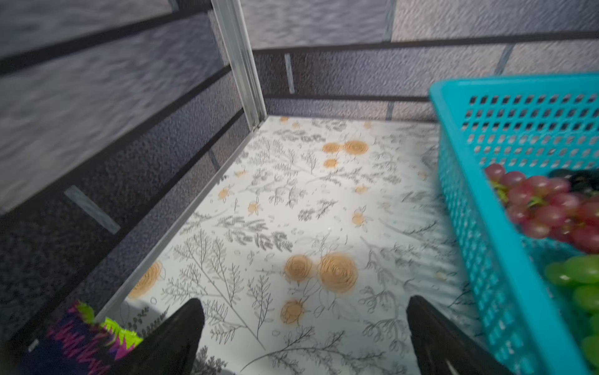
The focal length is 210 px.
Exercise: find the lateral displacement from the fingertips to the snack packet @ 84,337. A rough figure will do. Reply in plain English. Looks like 173 mm to the left.
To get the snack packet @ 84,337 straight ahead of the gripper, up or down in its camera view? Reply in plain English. Shift down, then it points at the snack packet @ 84,337.
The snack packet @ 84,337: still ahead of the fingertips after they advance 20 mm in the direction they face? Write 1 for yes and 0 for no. 1
